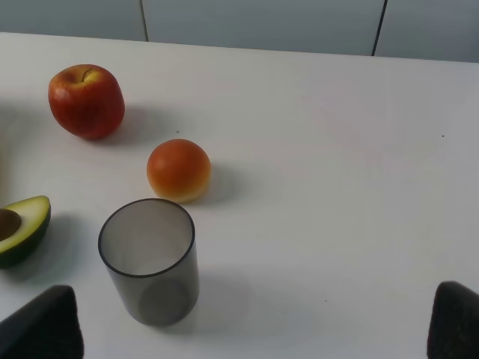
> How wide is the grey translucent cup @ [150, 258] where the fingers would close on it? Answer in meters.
0.064 m
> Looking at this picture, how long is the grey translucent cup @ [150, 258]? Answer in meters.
0.105 m
